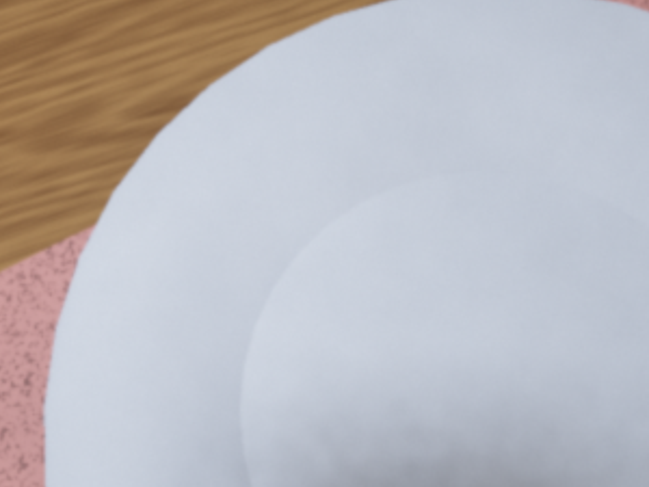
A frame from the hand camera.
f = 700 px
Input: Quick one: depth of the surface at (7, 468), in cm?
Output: 17.2
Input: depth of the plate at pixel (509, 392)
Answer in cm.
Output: 17.9
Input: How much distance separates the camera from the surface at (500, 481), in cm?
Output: 17.3
